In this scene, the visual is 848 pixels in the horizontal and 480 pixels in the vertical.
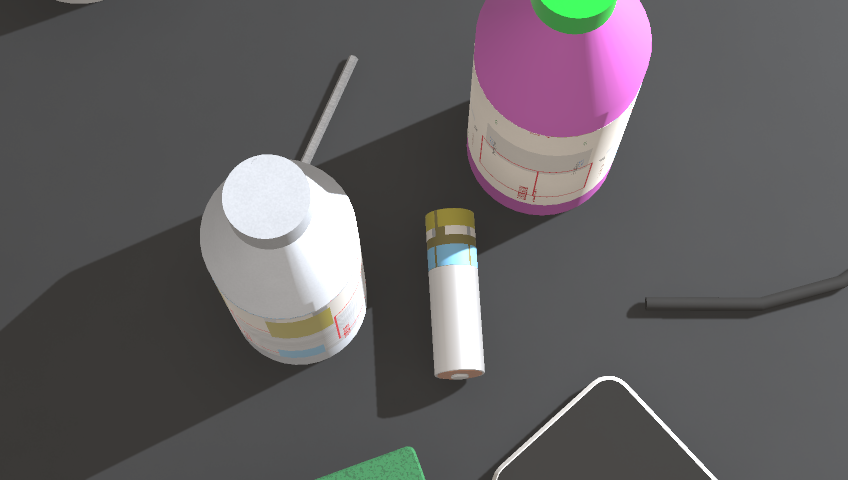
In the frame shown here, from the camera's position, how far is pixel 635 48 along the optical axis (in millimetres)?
538

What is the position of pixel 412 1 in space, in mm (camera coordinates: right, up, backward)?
(-5, 109, -682)

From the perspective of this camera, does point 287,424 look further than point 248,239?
Yes

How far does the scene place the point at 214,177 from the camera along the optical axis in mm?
658

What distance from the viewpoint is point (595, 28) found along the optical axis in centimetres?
51.1

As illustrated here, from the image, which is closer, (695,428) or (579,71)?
(579,71)

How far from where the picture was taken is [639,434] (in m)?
0.619

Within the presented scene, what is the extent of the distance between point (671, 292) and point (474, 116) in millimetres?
120

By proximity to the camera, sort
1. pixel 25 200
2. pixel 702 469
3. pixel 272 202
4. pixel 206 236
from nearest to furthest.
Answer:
pixel 272 202
pixel 206 236
pixel 702 469
pixel 25 200

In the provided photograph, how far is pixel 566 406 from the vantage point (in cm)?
62.3

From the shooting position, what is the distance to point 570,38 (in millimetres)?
517

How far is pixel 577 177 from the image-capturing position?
0.609 metres

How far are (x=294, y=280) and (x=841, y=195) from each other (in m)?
0.264

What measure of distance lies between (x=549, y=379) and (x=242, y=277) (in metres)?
0.163

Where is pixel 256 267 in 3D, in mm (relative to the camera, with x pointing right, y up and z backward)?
(-59, -10, -524)

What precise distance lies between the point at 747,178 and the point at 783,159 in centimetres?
1.9

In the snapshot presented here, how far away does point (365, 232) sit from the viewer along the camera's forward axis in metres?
0.651
